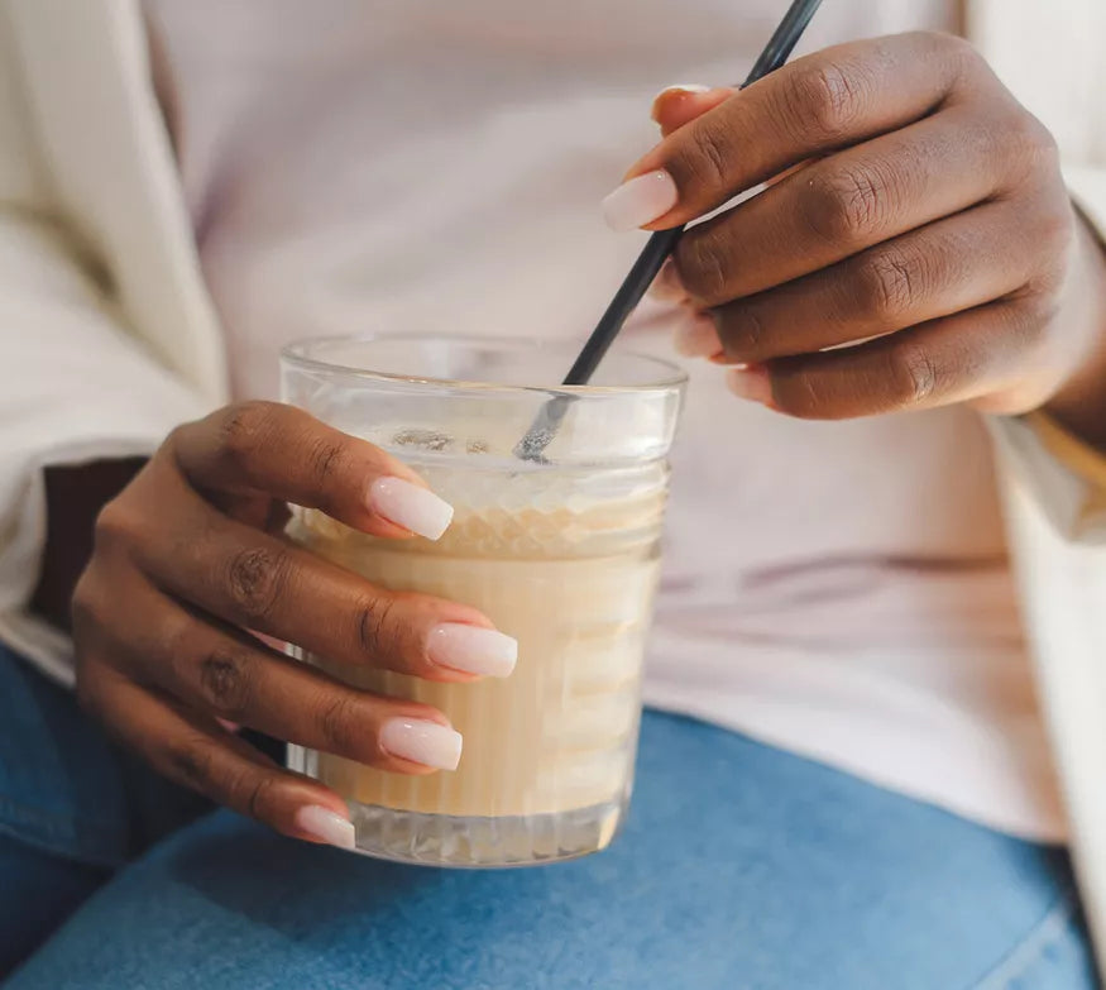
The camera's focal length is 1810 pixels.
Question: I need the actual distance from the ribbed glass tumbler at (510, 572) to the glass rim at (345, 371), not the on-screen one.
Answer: about 0.051 metres

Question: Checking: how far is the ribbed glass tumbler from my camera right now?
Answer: about 0.357 metres

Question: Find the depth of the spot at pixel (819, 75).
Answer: about 0.341 metres

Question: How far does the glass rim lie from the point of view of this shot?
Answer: about 0.353 metres

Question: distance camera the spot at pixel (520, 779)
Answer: about 0.371 metres

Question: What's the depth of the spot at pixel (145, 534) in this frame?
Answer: about 0.390 metres

